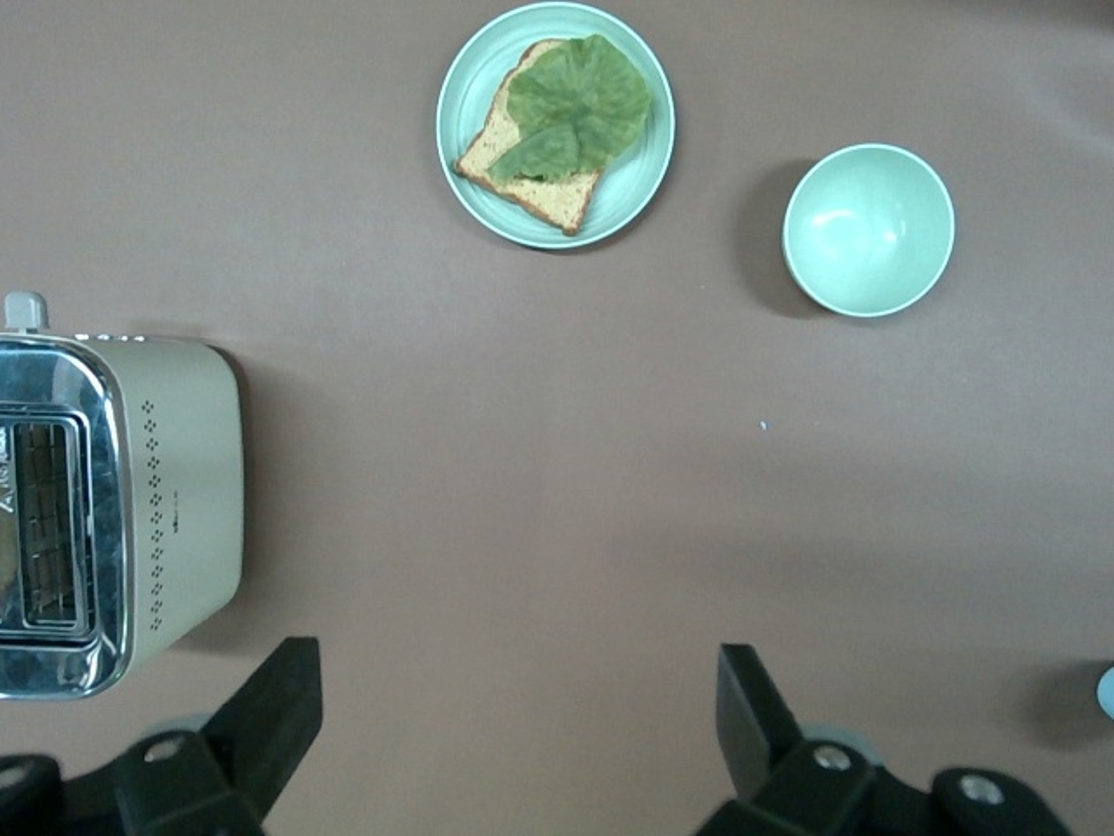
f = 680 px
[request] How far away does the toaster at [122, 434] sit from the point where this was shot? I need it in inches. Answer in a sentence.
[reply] Along the camera's viewing axis, the toaster at [122, 434] is 17.8 in out.
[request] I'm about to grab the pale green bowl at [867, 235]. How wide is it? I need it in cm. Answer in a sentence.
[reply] The true width of the pale green bowl at [867, 235] is 13.3 cm.
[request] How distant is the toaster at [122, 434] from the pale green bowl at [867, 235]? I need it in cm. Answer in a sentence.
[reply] The direct distance between the pale green bowl at [867, 235] and the toaster at [122, 434] works out to 59.5 cm.
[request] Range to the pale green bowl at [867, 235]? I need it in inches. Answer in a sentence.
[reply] The distance between the lens and the pale green bowl at [867, 235] is 22.6 in.
